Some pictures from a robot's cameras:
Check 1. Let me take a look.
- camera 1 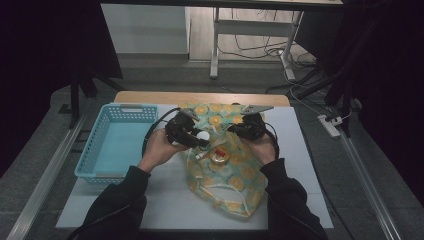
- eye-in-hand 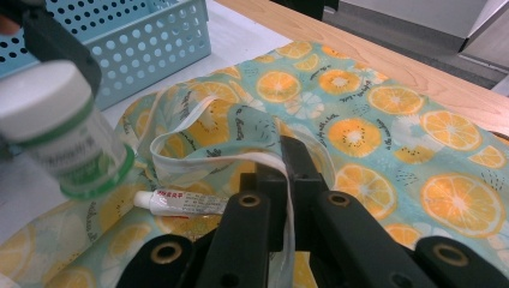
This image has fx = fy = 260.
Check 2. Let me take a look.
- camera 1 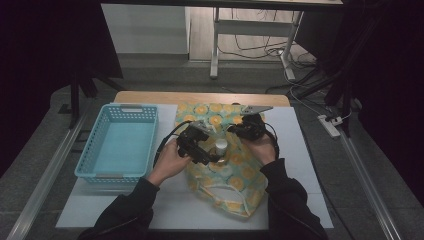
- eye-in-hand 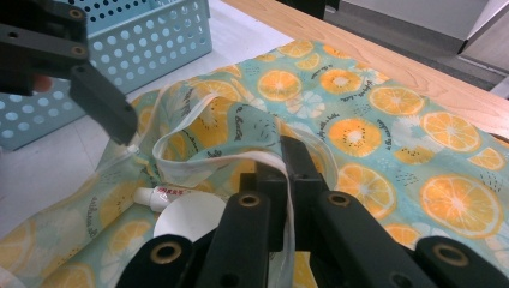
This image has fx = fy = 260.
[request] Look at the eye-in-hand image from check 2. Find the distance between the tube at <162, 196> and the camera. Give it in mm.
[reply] 209
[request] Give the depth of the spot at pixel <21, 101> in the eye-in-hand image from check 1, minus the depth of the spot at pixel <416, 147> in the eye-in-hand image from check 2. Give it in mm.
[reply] -135
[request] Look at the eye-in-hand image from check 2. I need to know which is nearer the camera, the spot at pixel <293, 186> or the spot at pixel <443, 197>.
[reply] spot at pixel <293, 186>
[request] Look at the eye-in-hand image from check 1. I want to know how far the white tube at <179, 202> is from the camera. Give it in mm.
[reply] 206
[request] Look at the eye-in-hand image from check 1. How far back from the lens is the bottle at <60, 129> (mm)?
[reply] 107
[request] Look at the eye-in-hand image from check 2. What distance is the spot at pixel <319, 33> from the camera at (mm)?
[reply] 415
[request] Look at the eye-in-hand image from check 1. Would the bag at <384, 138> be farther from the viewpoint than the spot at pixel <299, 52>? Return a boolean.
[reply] false
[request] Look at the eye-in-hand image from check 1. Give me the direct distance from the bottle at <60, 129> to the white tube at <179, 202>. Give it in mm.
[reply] 114
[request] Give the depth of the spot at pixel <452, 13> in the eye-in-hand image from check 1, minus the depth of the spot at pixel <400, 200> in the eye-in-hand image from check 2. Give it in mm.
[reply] 1051
